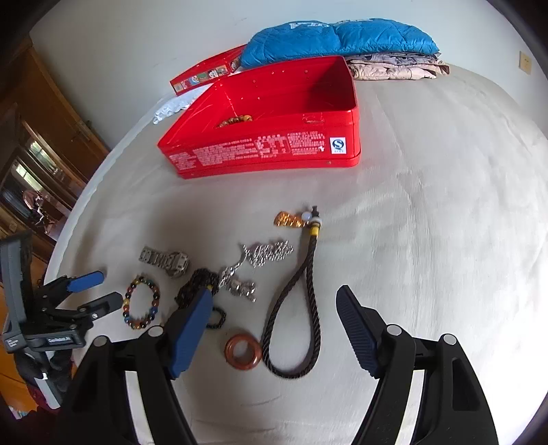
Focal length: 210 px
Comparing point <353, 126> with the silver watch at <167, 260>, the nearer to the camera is point <353, 126>.
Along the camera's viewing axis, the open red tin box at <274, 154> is 214 mm out.
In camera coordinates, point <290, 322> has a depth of 148 mm.
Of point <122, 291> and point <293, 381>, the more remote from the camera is point <122, 291>.
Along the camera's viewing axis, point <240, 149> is 216 mm out.
